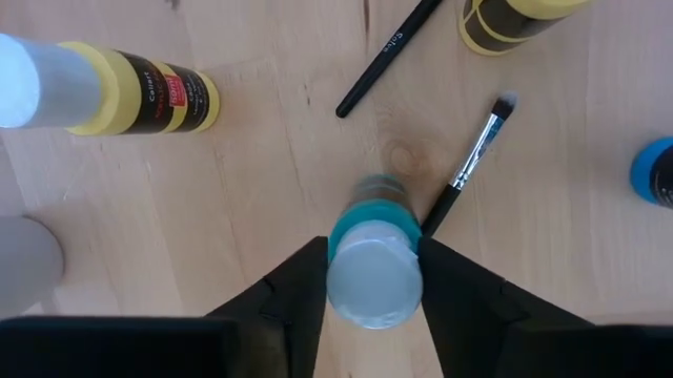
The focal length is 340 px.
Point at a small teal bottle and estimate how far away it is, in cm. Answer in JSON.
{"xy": [653, 163], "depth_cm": 15.6}
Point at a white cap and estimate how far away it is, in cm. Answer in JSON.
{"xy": [49, 82], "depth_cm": 9.8}
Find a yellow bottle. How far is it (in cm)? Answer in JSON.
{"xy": [501, 22], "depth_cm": 12.3}
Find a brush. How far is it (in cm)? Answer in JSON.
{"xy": [506, 104], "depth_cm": 16.7}
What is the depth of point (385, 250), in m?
0.092
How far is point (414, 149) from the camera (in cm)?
18.1
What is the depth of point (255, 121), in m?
0.190
